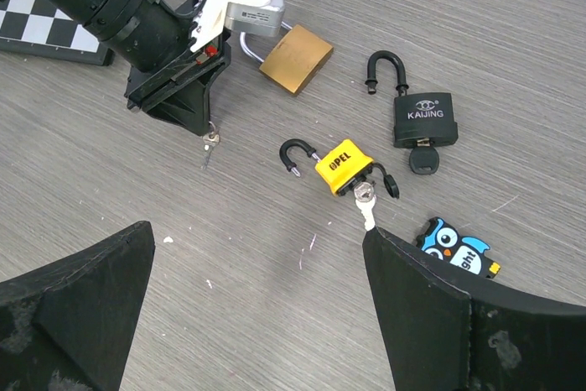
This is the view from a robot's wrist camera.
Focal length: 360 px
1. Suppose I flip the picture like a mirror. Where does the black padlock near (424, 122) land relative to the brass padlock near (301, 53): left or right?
left
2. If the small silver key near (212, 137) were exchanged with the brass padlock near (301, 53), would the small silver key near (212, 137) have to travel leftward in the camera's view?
no
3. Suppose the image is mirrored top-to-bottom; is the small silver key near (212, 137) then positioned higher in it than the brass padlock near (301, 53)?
yes
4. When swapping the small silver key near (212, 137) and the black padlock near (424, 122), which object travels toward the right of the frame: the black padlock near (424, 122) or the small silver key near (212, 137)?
the small silver key
